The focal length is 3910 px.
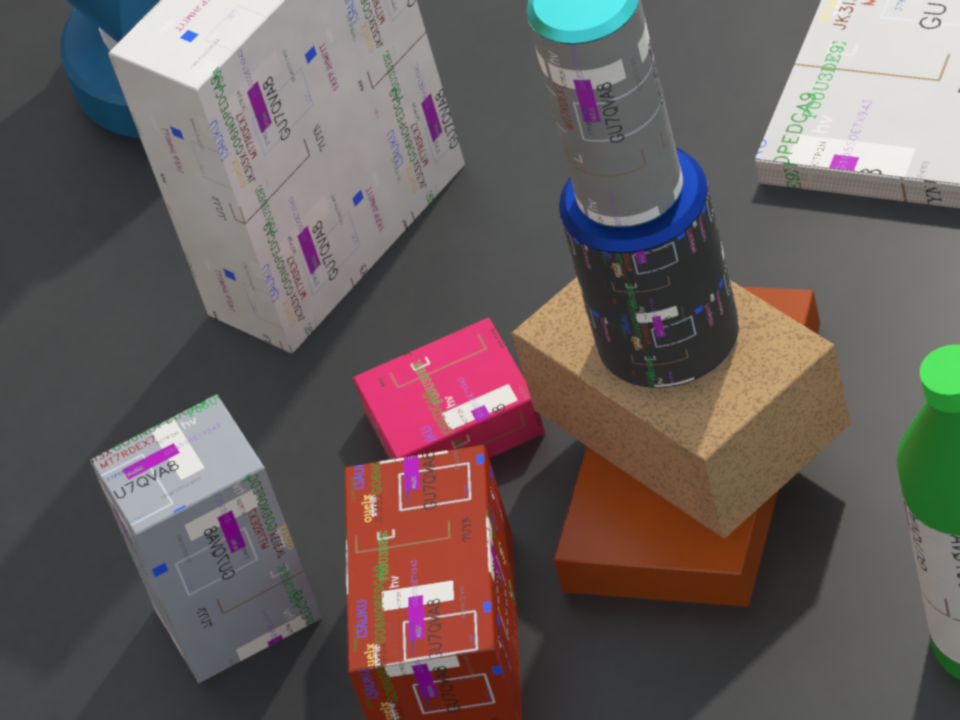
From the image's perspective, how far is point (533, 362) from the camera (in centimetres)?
202.8

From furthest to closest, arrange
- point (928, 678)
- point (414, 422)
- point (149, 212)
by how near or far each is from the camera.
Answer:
point (149, 212), point (414, 422), point (928, 678)

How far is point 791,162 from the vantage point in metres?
2.166

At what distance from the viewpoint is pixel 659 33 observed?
228.3 centimetres

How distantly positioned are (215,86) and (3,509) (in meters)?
0.278

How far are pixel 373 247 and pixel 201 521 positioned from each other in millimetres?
293

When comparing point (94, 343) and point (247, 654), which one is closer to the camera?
point (247, 654)

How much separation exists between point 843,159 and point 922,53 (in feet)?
0.291

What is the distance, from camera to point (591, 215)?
6.242ft

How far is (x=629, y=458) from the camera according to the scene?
2014 millimetres

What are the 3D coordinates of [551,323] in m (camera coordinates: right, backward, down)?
(0.037, -2.023, -0.019)

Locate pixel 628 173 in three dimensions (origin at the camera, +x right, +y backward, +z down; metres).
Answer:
(0.071, -1.871, -0.089)

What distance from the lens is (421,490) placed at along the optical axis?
199.0cm

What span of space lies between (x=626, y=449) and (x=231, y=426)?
204 millimetres

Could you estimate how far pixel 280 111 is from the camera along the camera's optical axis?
82.06 inches

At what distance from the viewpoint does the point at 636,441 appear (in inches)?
78.42

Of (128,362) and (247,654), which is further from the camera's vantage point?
(128,362)
